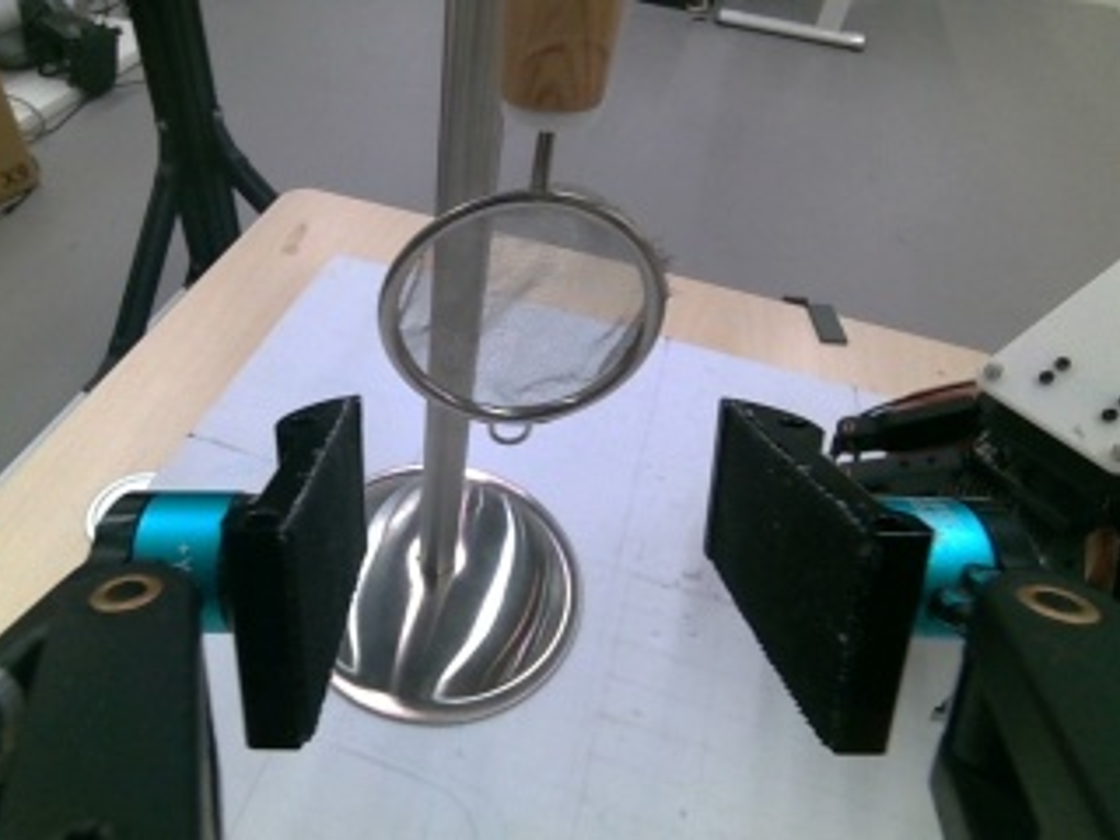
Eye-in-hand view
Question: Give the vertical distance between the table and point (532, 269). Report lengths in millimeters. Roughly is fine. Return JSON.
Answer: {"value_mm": 239}

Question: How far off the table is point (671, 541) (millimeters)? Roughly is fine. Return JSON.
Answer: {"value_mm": 0}

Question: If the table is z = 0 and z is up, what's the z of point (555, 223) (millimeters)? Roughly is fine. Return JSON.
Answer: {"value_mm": 253}

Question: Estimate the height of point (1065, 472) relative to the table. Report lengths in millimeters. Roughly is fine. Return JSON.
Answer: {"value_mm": 137}

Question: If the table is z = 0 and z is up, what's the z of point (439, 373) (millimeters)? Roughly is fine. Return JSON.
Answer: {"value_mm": 212}

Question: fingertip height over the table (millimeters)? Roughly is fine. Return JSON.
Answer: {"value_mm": 258}

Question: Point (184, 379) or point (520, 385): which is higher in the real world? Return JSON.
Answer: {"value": "point (520, 385)"}

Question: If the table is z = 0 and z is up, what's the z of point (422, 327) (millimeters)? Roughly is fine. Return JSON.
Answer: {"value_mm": 225}

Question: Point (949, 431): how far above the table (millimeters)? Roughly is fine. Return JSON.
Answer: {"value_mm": 119}

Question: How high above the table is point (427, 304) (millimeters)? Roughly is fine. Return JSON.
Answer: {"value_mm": 231}

